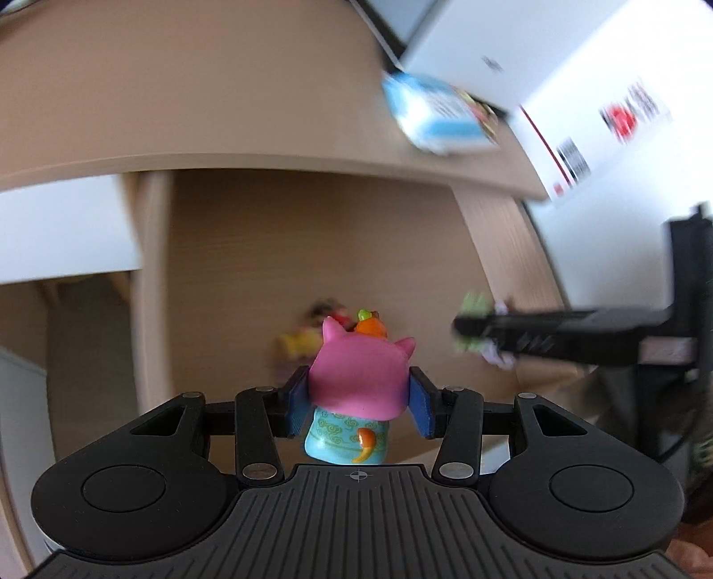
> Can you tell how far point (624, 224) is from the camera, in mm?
299mm from the camera.
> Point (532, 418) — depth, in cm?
It's roughly 7.5cm from the lens.
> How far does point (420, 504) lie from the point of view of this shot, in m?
Its depth is about 0.050m.
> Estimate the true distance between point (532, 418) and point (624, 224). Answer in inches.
Somewhere around 14.7in.
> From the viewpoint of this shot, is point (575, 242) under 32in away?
yep
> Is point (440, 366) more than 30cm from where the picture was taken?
yep
